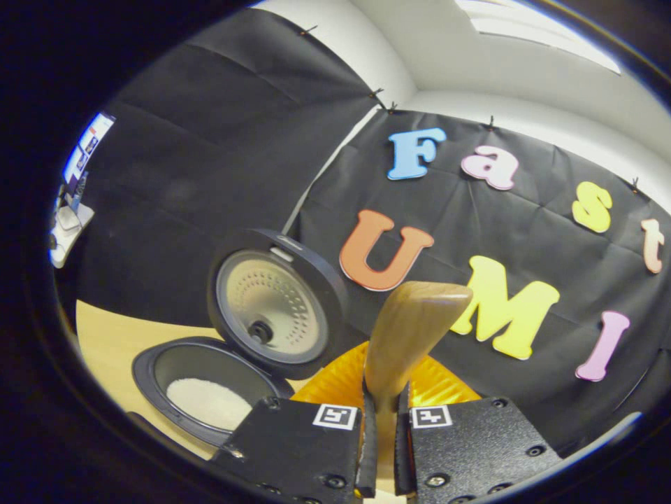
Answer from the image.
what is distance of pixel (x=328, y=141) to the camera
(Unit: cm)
That's 102.6 cm.
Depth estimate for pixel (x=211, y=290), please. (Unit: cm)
Estimated at 37.7 cm.
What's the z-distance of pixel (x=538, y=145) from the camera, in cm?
I'd say 57.1 cm.
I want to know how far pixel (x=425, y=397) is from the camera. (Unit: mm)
About 76 mm from the camera.
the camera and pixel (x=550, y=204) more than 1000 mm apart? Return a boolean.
false
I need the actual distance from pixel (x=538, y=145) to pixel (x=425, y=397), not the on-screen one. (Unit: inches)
Close to 45.4 in.
